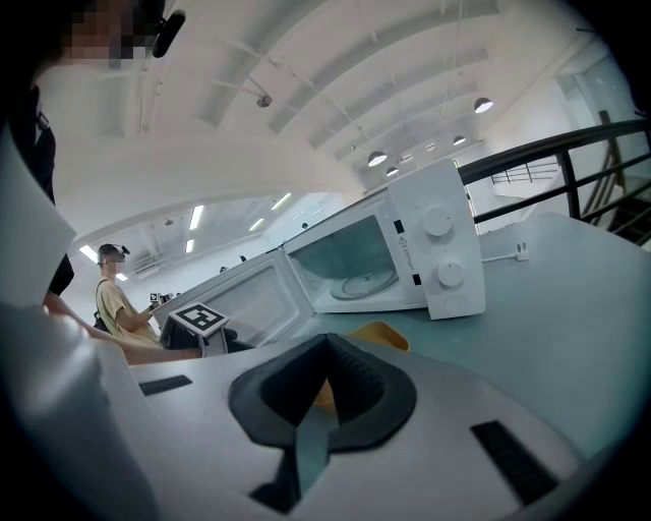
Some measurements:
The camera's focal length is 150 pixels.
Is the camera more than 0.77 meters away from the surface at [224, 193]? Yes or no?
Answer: yes
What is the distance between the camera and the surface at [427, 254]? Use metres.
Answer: about 0.20 meters
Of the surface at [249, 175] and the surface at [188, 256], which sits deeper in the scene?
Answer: the surface at [188, 256]
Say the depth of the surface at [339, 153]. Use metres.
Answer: about 4.33 meters
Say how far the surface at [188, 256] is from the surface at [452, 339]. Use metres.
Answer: about 6.09 meters
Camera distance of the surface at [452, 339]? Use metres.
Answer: about 0.19 meters
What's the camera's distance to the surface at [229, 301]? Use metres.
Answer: about 0.32 meters
